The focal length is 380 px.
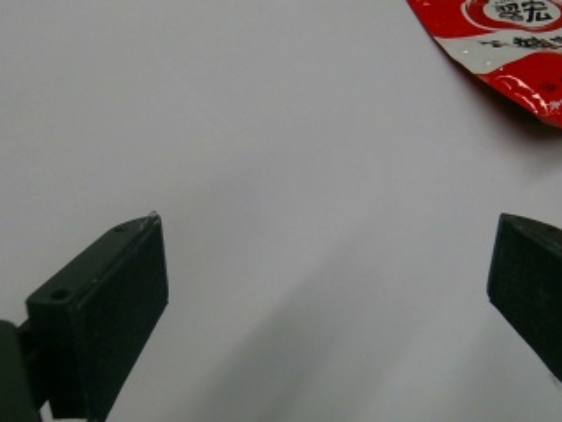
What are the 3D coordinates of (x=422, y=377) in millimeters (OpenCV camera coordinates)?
(52, 61, 139)

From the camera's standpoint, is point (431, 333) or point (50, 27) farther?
point (50, 27)

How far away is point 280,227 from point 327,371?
0.07 metres

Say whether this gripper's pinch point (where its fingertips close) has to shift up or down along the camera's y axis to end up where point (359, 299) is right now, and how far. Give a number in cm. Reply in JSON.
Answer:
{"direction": "down", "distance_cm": 2.9}

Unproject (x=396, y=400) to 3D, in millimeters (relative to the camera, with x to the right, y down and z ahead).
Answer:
(41, 67, 135)

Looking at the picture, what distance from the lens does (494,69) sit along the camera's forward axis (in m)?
0.23

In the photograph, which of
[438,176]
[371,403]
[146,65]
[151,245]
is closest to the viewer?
[151,245]

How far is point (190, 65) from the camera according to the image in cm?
25.5

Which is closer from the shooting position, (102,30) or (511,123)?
(511,123)

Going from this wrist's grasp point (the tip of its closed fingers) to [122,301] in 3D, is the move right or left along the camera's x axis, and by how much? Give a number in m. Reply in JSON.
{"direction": "left", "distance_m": 0.042}

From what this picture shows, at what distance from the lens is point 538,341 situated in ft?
0.27

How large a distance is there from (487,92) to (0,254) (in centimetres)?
27.8

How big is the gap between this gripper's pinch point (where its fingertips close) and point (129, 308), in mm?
57

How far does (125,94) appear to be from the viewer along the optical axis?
0.787 ft

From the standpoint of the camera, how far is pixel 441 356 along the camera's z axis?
0.14 metres

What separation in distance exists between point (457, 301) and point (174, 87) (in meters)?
0.20

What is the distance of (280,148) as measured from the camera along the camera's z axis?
209 millimetres

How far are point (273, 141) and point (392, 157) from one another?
65 mm

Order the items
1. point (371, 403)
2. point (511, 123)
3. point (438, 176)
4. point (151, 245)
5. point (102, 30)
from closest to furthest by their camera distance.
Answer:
point (151, 245) < point (371, 403) < point (438, 176) < point (511, 123) < point (102, 30)

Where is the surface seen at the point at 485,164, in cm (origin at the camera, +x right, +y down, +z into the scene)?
(10.8, -2.5, 19.9)

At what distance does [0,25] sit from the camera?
0.954 ft

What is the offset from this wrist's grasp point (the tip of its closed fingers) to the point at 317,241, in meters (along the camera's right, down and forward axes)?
(0.005, 0.006, 0.061)

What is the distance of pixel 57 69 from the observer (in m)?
0.26

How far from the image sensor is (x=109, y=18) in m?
0.29

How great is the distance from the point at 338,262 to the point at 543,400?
8.9 cm

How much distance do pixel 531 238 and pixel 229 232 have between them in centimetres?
12.4

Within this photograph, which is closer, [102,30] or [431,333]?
[431,333]
